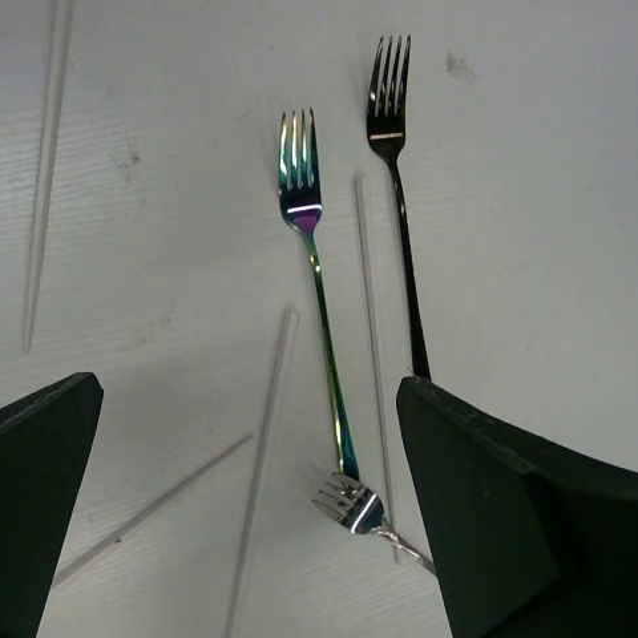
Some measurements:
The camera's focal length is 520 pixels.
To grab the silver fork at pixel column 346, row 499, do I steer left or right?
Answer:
right
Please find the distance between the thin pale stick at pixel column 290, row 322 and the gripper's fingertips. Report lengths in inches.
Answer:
5.4in
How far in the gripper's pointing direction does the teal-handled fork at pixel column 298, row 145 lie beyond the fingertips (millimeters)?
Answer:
168mm
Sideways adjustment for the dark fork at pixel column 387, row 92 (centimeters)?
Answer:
right by 7.0cm
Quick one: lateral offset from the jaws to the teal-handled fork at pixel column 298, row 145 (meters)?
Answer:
right by 0.020m
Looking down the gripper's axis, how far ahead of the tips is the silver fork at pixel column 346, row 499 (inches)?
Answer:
1.3in
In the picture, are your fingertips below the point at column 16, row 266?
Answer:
yes
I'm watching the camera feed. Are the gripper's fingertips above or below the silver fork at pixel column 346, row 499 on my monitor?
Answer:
above
